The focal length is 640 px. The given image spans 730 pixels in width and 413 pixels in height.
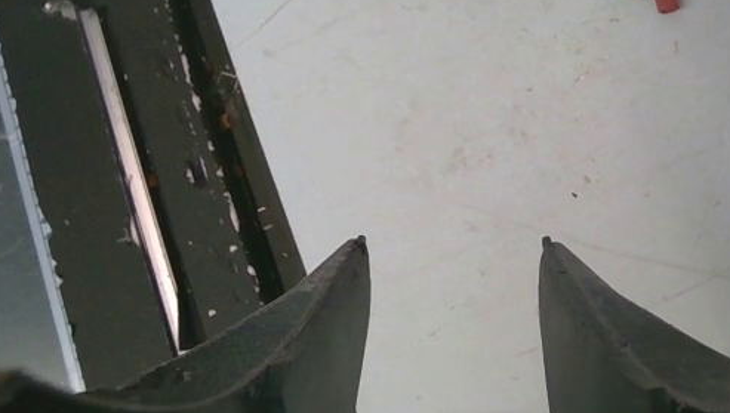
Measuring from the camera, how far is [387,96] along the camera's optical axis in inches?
14.83

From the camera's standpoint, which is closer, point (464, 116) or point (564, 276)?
point (564, 276)

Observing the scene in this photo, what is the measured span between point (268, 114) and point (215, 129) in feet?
0.123

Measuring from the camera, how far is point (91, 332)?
0.409 m

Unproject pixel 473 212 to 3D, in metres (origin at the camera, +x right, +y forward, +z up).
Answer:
(0.061, 0.354, -0.003)

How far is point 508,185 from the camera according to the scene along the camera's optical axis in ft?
1.147

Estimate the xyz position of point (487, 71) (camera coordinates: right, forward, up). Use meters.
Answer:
(0.071, 0.360, 0.078)

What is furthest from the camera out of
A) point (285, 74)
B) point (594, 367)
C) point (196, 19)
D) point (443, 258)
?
point (196, 19)

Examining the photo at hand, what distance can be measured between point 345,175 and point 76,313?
0.601ft

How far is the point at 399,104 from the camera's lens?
37.4cm

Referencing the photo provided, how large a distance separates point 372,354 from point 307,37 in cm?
19.3

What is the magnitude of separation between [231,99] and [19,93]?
14.4 cm

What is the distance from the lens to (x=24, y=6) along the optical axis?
0.454 m

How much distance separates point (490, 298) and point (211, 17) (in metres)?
0.251

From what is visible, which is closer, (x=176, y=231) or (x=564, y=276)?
(x=564, y=276)

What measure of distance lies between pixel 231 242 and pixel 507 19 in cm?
20.8

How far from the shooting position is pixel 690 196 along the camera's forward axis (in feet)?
1.051

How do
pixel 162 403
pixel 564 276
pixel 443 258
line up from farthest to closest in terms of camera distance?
pixel 443 258, pixel 564 276, pixel 162 403

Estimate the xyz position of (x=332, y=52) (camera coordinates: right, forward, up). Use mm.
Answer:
(-19, 390, 93)

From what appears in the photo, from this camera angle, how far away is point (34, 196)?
0.433m

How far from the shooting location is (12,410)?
38 millimetres

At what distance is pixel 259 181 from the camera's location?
1.308ft

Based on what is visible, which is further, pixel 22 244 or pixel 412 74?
pixel 22 244
